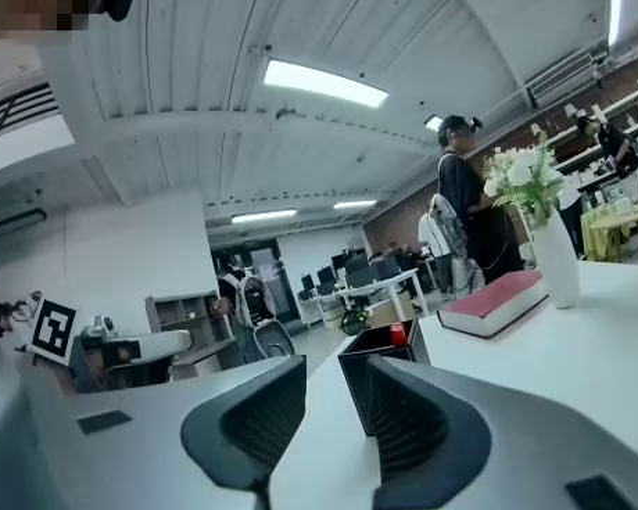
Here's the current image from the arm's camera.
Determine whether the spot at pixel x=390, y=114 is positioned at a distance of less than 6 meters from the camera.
Yes
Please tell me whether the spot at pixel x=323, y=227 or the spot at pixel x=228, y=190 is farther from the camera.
The spot at pixel x=323, y=227
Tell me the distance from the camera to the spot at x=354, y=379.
0.22 meters
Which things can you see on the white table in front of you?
I can see a black open-topped box with a small red object, a thick book with a red cover, and a white vase of flowers.
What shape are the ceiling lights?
The ceiling lights are long, thin rectangles.
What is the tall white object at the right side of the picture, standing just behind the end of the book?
A vase holding flowers
